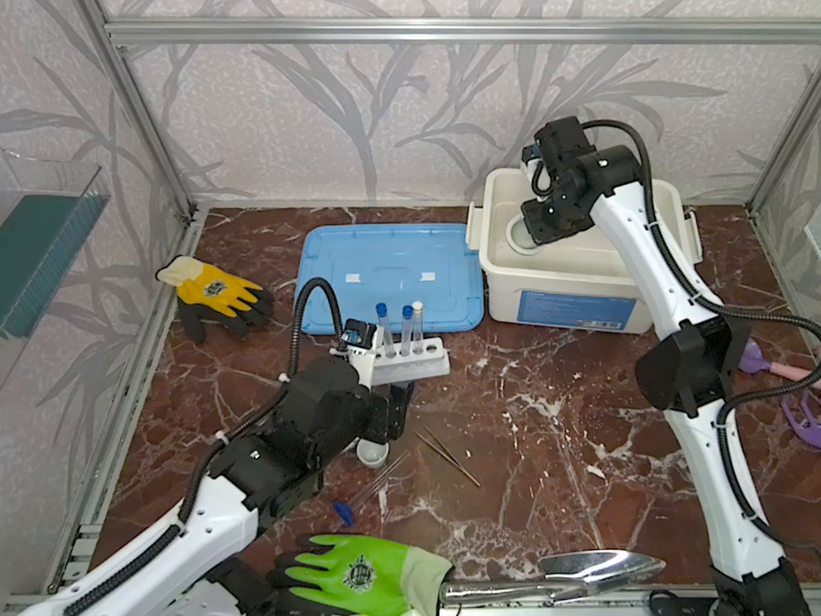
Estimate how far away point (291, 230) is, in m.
1.213
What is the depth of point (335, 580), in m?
0.778
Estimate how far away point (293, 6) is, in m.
0.965
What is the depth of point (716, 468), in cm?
66.7
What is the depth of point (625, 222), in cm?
68.4
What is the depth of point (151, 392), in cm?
98.3
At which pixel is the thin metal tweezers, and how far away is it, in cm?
(442, 450), 90.3 cm
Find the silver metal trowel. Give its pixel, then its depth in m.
(563, 578), 0.800 m
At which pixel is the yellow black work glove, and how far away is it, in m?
(208, 297), 1.065 m
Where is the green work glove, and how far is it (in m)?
(388, 580), 0.786 m
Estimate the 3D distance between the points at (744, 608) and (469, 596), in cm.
31.8
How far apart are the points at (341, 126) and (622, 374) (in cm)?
68.3
